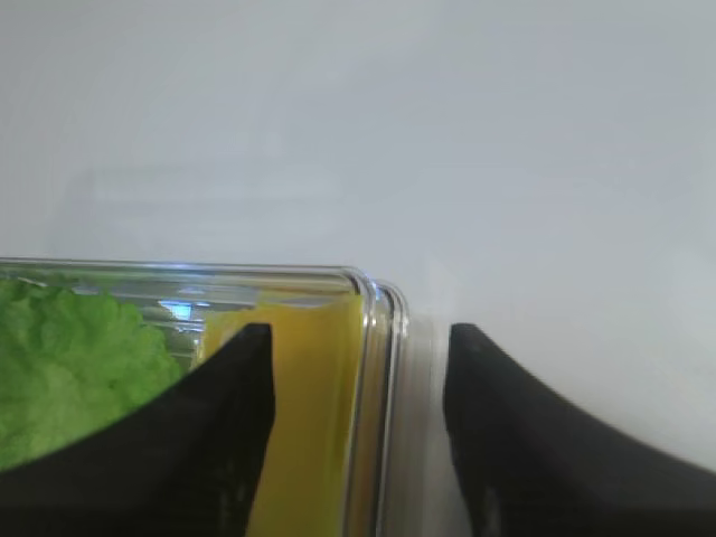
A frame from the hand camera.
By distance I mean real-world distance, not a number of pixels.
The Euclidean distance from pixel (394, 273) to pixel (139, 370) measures 4.3 inches.
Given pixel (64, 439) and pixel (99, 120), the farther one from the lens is pixel (99, 120).
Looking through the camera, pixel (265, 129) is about 10.3 inches away.
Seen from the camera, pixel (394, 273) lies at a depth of 8.5 inches.
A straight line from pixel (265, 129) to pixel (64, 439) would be 6.2 inches long.
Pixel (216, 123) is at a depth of 10.9 inches.
